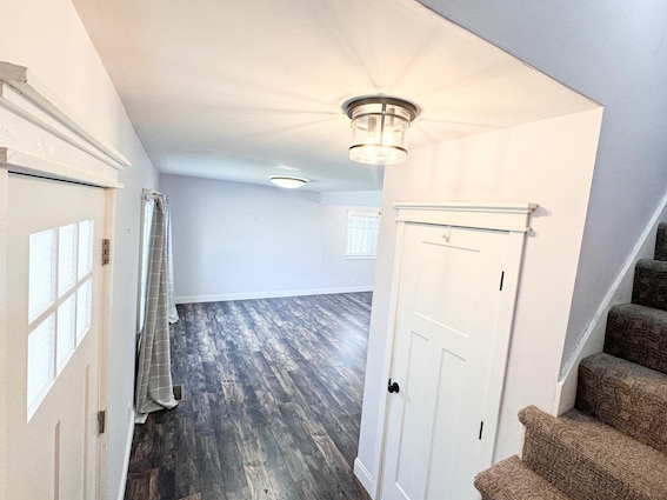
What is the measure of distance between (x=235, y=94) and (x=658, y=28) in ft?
5.34

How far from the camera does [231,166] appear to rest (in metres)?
3.57

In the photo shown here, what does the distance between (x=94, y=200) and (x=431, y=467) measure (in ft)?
6.68

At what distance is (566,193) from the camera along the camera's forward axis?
1122 mm

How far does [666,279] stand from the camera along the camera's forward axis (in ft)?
4.20

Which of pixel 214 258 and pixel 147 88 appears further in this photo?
pixel 214 258

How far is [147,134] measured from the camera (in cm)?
215

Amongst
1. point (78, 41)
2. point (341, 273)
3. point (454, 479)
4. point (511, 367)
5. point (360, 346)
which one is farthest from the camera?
point (341, 273)

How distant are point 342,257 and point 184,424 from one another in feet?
16.9

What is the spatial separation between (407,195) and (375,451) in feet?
5.71

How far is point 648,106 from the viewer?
116 centimetres

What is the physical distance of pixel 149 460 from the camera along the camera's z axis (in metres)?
2.44

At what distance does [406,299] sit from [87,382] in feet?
5.08

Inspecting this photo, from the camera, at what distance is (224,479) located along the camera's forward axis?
2287mm

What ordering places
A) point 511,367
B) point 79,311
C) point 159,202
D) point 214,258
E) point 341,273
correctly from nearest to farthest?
point 79,311
point 511,367
point 159,202
point 214,258
point 341,273

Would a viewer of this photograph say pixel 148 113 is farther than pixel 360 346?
No

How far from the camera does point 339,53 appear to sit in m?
0.86

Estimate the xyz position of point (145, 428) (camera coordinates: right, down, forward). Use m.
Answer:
(-1.59, 1.52, 2.78)

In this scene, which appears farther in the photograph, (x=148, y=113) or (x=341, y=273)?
(x=341, y=273)

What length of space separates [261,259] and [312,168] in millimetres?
3856

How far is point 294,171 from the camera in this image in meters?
3.43

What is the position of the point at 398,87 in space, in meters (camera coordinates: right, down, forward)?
(0.22, -0.55, 1.03)

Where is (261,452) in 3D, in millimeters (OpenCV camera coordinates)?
(-564, 1608, 2555)
